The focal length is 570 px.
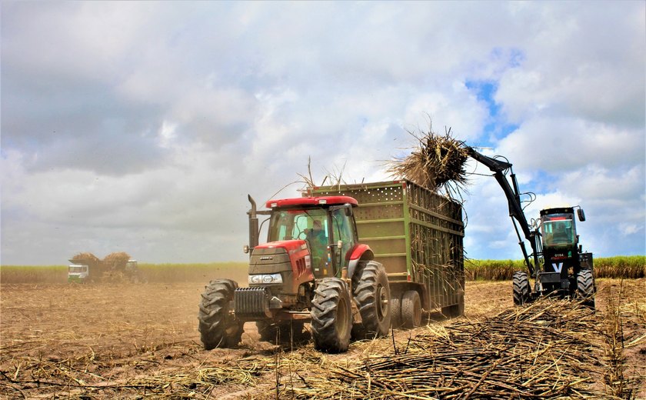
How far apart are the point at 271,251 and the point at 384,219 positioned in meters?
3.68

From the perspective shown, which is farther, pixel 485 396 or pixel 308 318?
pixel 308 318

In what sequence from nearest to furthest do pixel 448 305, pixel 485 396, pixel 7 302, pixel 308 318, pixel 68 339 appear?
pixel 485 396
pixel 308 318
pixel 68 339
pixel 448 305
pixel 7 302

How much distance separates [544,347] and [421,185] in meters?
6.49

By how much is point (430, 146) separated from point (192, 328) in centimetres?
730

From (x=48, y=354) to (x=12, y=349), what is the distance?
1327 mm

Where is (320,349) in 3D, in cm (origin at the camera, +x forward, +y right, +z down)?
(817, -4, 216)

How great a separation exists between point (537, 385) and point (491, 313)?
875cm

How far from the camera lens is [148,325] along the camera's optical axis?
13750 mm

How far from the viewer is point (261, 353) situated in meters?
8.37

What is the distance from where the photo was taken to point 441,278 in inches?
536

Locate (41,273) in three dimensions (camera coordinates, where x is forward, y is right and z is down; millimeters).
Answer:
(43312, -21529, 5610)

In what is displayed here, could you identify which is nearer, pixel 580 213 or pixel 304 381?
pixel 304 381

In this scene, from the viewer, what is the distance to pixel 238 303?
8.38 metres

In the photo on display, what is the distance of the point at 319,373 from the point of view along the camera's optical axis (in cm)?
625

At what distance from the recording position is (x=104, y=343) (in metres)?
10.3

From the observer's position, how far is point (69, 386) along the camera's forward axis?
6.21m

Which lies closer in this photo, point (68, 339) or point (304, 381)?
point (304, 381)

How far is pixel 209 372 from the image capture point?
666cm

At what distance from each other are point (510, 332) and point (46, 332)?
966cm

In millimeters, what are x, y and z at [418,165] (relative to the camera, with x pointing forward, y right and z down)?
(14273, 2410, -881)

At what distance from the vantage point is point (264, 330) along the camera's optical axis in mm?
10156

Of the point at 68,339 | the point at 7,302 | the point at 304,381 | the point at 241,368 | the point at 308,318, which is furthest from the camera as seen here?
the point at 7,302
